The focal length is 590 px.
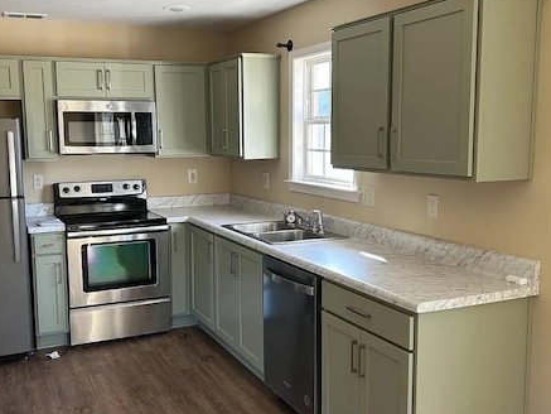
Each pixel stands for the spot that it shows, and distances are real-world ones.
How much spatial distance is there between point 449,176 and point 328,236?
1367 millimetres

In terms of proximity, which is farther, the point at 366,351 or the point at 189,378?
the point at 189,378

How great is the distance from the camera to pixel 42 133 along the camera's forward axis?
13.9 ft

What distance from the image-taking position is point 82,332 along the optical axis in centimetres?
421

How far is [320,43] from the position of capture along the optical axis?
3853 mm

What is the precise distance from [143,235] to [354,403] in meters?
2.24

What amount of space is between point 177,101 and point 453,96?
279cm

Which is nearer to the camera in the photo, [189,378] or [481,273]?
[481,273]

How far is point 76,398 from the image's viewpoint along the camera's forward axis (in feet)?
11.3

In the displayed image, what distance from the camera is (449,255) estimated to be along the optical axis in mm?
2927

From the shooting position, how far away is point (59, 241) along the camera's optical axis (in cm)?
409

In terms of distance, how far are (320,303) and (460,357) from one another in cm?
70

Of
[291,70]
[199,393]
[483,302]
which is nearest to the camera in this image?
[483,302]

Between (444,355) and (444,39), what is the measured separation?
4.14 ft

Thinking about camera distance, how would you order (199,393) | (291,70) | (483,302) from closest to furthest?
(483,302), (199,393), (291,70)

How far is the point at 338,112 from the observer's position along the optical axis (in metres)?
3.13

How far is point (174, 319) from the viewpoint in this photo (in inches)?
184

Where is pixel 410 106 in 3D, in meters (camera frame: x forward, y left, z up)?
(2.64, -0.59, 0.44)

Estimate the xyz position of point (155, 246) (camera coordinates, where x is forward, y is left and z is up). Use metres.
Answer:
(4.39, 0.91, -0.30)

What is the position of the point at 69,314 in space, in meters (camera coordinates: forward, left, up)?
(4.17, 1.49, -0.78)

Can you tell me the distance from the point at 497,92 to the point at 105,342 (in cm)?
327

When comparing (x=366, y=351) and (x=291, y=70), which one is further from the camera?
(x=291, y=70)

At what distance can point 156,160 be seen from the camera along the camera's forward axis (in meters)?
5.01
